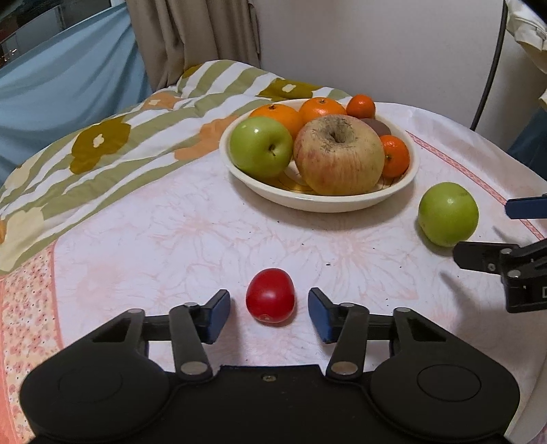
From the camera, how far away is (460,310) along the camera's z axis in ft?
0.47

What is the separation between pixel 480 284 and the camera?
0.506 ft

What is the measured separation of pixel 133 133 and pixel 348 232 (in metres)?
0.73

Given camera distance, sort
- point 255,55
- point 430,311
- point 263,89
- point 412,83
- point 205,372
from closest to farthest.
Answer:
point 205,372 → point 430,311 → point 412,83 → point 263,89 → point 255,55

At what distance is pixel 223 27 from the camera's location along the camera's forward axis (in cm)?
97.5

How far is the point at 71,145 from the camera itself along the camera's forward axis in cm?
67.7

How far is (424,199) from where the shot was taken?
172 millimetres

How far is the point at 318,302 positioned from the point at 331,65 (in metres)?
1.14

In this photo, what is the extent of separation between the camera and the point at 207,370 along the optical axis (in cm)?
6.1

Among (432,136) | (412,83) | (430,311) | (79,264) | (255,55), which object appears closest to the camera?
(430,311)

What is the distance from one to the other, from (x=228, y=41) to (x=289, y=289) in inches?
56.25

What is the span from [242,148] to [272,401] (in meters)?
0.17

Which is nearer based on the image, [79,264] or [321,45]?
[79,264]

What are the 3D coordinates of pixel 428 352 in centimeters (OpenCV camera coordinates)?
(4.9, 3.5, 6.2)

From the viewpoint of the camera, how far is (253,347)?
14.7cm

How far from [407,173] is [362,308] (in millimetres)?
155

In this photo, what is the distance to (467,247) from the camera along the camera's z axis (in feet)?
0.42

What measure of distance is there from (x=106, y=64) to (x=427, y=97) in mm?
1458

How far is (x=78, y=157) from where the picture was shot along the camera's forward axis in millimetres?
652

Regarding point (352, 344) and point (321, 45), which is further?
point (321, 45)

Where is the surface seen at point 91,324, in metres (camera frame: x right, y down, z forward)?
(-0.142, 0.069, 0.158)

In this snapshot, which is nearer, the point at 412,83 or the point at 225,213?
the point at 225,213

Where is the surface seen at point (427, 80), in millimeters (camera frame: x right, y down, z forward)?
(542, -542, 629)
